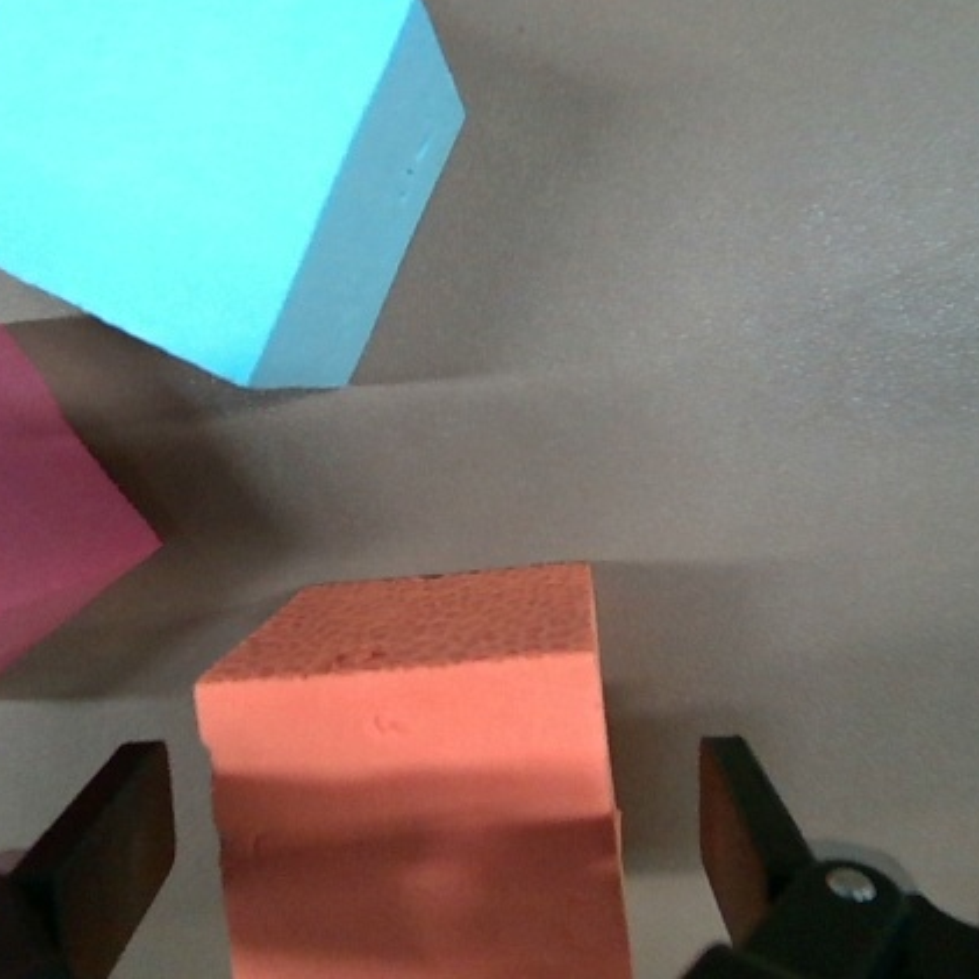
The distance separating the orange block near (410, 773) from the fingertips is 4.0 cm.
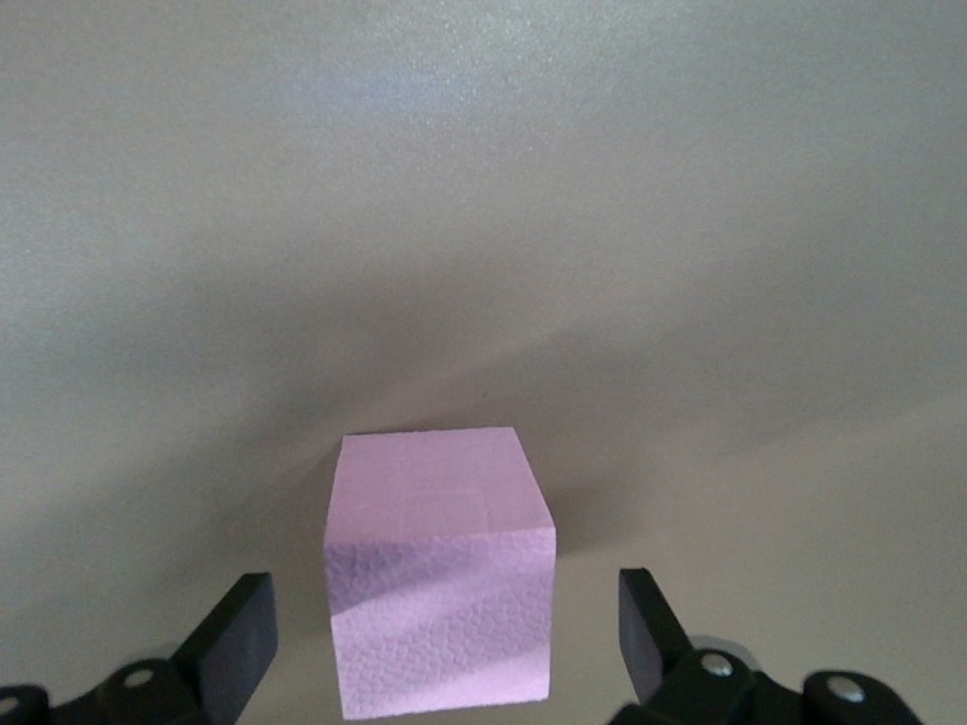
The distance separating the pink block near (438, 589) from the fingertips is 1.7 cm.
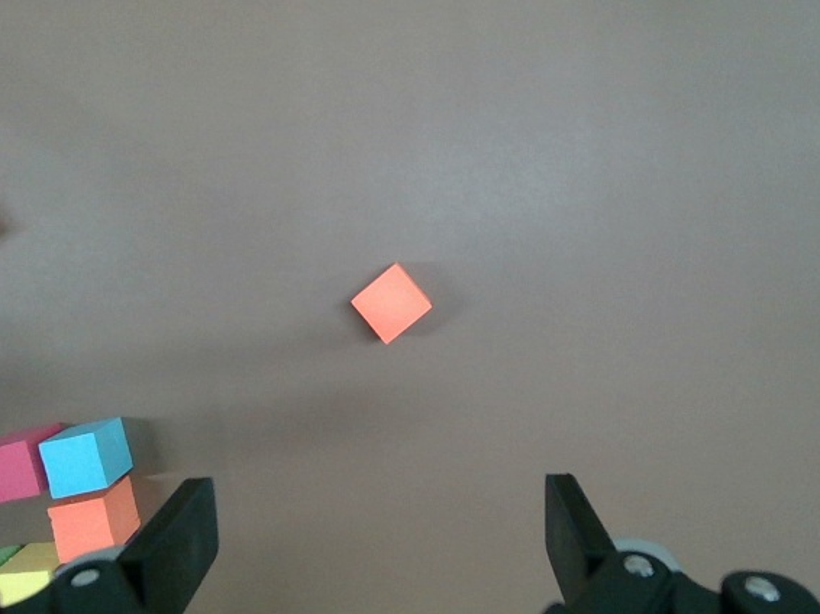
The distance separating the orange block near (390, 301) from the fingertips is 42.0 cm.
